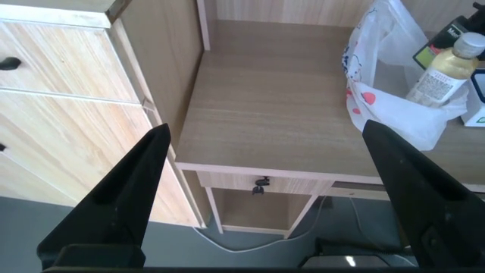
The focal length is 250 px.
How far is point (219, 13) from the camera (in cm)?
69.3
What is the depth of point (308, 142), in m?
0.483
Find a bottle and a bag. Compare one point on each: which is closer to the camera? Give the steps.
Bottle: at (453, 64), depth ≈ 41.3 cm
Bag: at (383, 71), depth ≈ 59.3 cm
Depths: 41.3 < 59.3
Closer: bottle
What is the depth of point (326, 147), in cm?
47.7
